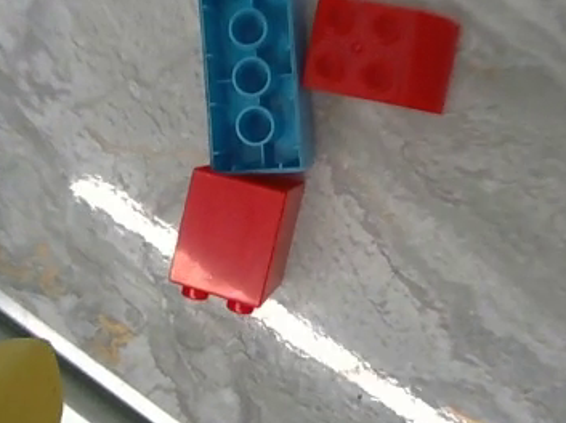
The small light-blue rectangular plastic brick at (254, 36) stays put; if you carried the red lego at (379, 52) there, would you move it right or left across the image?

left

Is the red lego at (379, 52) over 10 mm across?

yes

